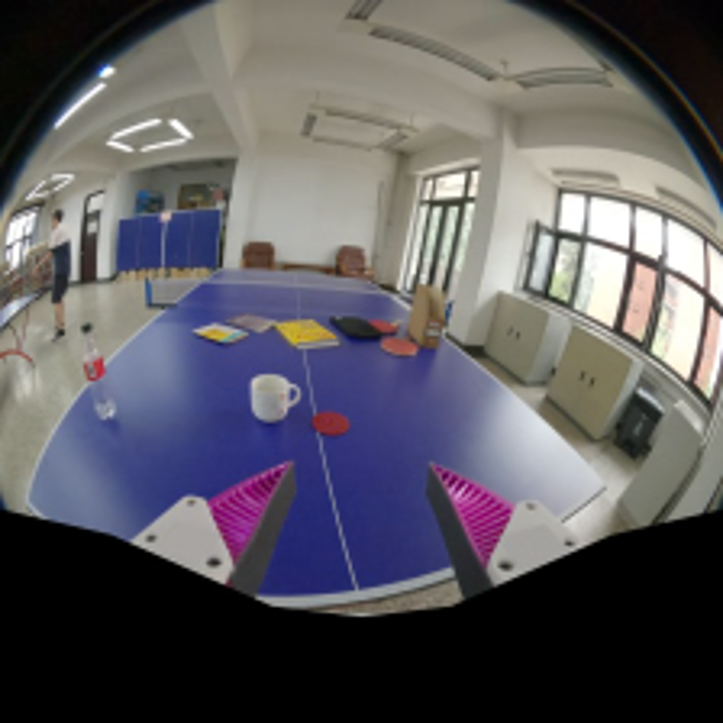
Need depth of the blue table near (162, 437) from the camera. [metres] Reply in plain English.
It's roughly 0.48 m from the lens.
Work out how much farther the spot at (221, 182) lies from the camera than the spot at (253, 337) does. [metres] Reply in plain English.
The spot at (221, 182) sits 5.40 m further back.
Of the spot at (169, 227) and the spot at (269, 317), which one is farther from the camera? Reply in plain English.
The spot at (169, 227) is deeper.
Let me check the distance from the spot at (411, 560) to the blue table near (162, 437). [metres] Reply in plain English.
Roughly 0.54 m in a straight line.
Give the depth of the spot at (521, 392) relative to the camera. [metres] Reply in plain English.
Somewhere near 2.79 m.
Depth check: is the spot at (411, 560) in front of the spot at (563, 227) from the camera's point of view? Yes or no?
Yes.
